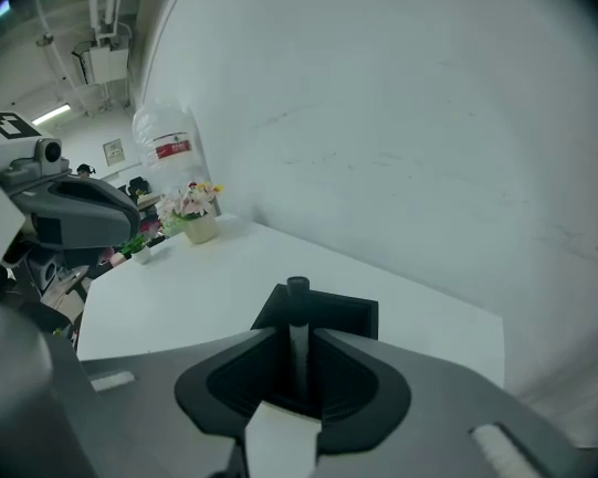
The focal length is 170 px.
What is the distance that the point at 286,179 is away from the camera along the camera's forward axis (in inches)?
17.64

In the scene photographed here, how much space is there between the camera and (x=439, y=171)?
211mm

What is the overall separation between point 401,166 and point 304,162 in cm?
22.1

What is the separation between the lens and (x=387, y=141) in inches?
9.79

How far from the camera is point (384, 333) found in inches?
8.13

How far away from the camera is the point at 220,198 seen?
805 millimetres

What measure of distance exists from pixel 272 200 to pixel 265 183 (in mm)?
57

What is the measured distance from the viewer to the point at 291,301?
0.095m

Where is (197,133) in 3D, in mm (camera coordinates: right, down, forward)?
(-507, -539, 692)

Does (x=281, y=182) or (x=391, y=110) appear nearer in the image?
(x=391, y=110)

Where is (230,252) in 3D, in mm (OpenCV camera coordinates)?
(-189, 35, 439)

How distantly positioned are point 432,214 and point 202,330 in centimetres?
43.9

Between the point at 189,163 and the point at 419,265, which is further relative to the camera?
the point at 189,163

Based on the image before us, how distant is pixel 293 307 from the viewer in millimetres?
95

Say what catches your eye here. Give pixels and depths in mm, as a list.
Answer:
- marker [297, 301]: 95 mm

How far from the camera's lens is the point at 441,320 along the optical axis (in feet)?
0.668

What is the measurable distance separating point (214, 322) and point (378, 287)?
299 mm

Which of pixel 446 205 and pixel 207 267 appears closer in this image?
pixel 446 205
